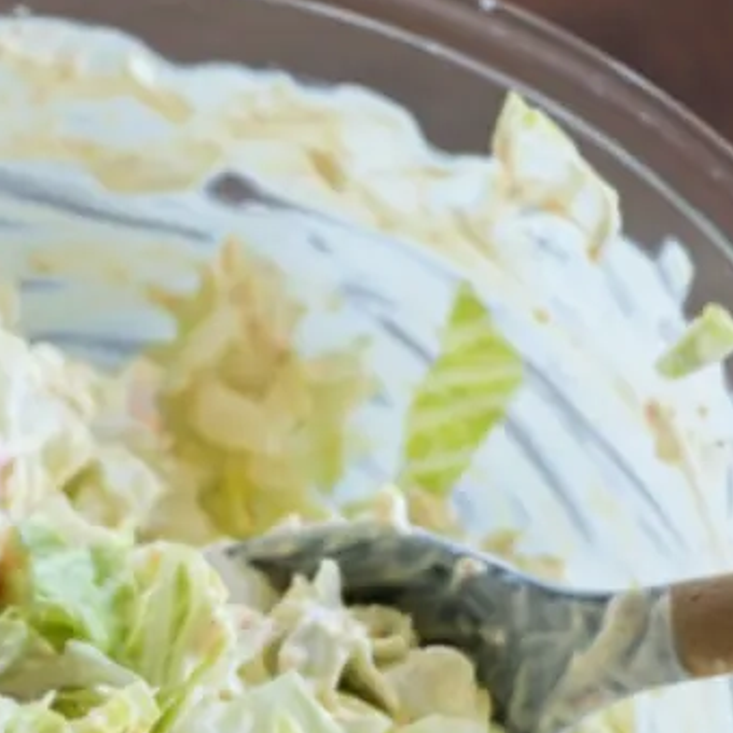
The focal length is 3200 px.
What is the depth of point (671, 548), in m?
0.483
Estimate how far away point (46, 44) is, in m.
0.506
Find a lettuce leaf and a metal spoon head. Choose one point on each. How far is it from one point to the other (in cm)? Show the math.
Lettuce leaf: at (460, 397), depth ≈ 50.3 cm
Metal spoon head: at (466, 619), depth ≈ 46.1 cm
Difference across the image ≈ 3.5 cm
Depth difference = 50.3 − 46.1 = 4.2 cm
Straight-line distance = √(difference across the image² + depth difference²) = √(3.5² + 4.2²) = 5.5 cm
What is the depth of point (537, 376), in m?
0.500
